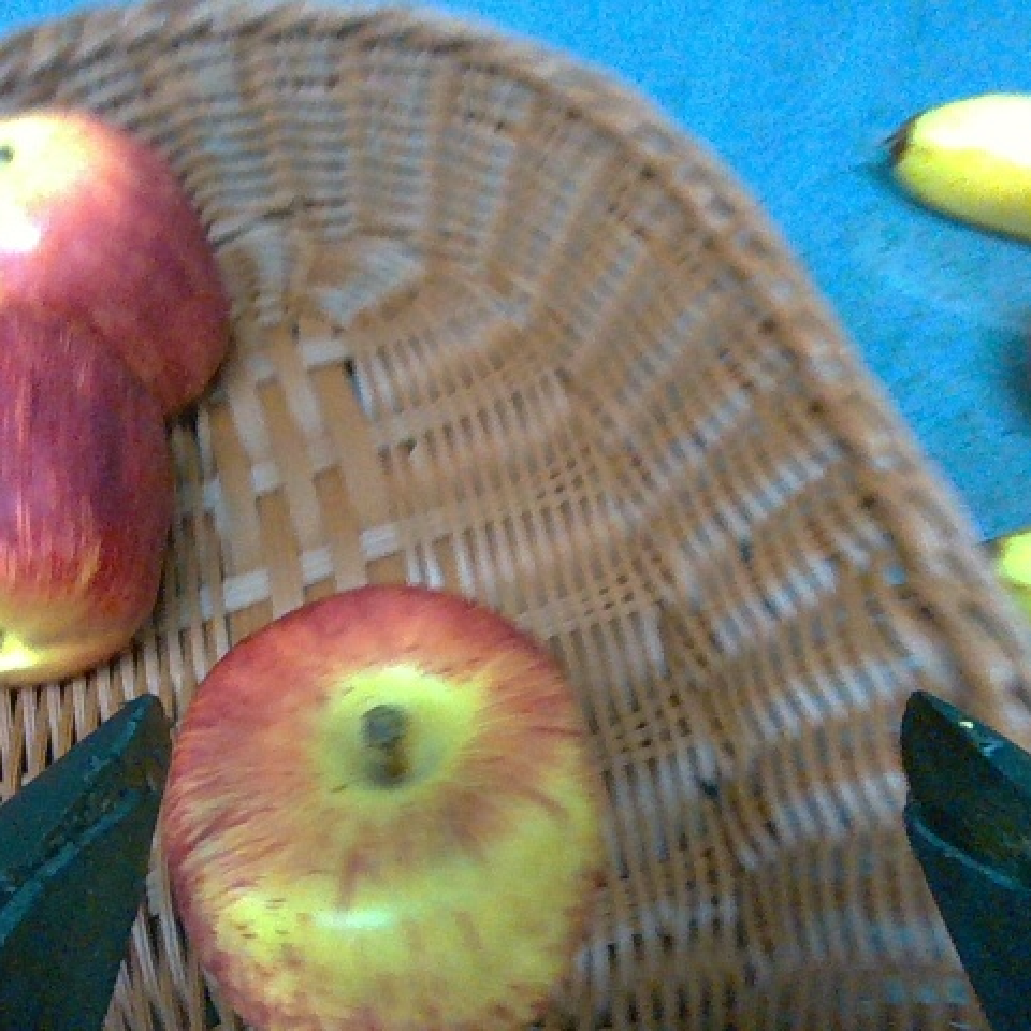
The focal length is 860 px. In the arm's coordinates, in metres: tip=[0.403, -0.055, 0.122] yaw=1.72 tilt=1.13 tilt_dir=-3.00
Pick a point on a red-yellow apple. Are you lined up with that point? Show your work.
Red-yellow apple: at (383, 817)
Going straight down, the gripper lands at: (497, 781)
Offset right in the picture ≈ -0.016 m
Offset up in the picture ≈ -0.006 m
Picture right, in the arm's axes = (cos(yaw), sin(yaw)) = (cos(1.72), sin(1.72)) = (-0.149, 0.989)
Picture up, in the arm's axes = (-sin(yaw), cos(yaw)) = (-0.989, -0.149)
Move = offset right × picture right + offset up × picture up = -0.016 × (-0.149, 0.989) + (-0.006) × (-0.989, -0.149) = (0.008, -0.015) m
Goal = tip + move = (0.403, -0.055) + (0.008, -0.015) = (0.411, -0.070) m
Length of the move = √(0.008² + (-0.015)²) = 0.017 m
Lined up (within 0.02 m)? 0.017 < 0.02, so yes
